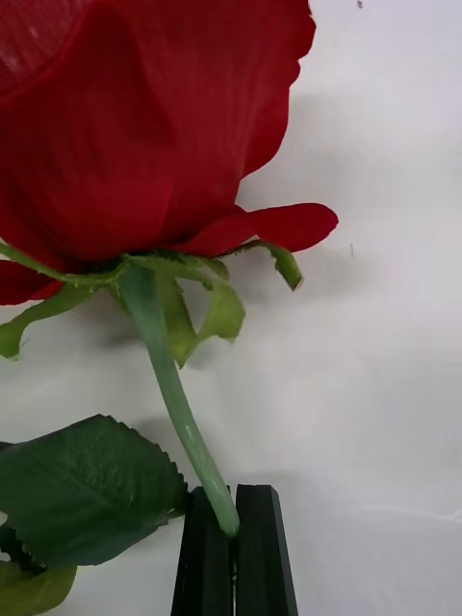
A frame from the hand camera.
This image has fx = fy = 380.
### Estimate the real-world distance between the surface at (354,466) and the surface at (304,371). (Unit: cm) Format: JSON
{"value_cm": 3.3}

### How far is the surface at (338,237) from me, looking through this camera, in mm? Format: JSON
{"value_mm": 115}

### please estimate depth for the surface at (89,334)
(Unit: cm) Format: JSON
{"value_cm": 11.4}

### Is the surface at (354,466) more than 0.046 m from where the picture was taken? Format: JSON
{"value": true}

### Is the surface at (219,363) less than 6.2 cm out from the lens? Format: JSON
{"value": false}

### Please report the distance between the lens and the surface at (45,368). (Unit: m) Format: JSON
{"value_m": 0.113}

